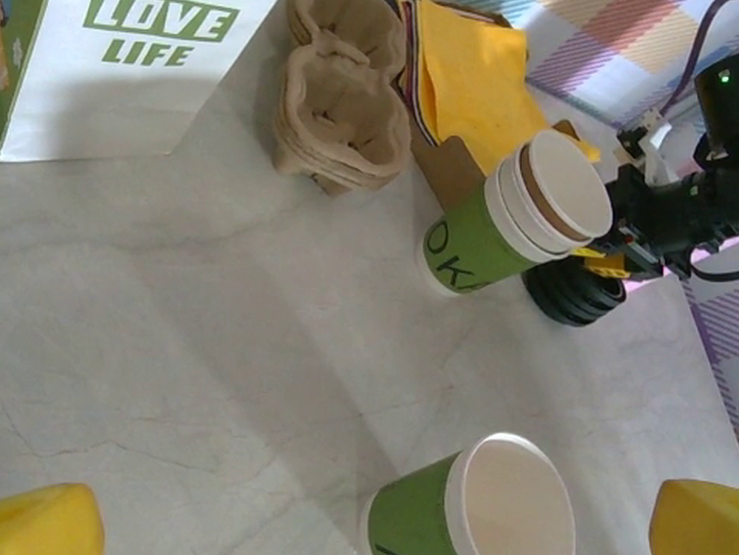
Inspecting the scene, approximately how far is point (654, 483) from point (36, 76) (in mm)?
621

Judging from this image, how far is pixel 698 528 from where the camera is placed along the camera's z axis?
0.08 m

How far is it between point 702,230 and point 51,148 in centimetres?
45.7

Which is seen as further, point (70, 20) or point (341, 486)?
point (341, 486)

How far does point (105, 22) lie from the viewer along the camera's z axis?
0.912 ft

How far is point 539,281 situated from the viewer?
593mm

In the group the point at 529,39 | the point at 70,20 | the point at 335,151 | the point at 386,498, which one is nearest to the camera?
the point at 70,20

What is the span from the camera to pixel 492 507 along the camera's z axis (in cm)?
37.3

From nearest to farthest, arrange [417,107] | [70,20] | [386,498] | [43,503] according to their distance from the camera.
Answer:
[43,503], [70,20], [386,498], [417,107]

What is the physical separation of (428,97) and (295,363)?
0.29m

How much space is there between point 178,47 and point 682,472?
0.63 metres

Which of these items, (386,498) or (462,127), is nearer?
(386,498)

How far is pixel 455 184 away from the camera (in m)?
0.55

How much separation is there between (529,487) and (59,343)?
27.9 centimetres

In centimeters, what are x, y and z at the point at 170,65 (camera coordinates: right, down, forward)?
(-10.6, -11.3, 32.4)

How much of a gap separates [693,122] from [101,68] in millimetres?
889

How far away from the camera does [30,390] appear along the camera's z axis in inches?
12.00

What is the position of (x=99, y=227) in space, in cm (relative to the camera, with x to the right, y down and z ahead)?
(-16.2, -3.0, 36.3)

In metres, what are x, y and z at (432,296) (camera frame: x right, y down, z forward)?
(0.053, 0.016, 0.514)

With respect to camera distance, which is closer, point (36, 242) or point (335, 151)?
point (36, 242)

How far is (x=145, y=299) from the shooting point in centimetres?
36.2

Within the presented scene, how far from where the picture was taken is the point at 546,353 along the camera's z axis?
0.58 metres

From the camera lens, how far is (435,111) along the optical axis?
0.57m
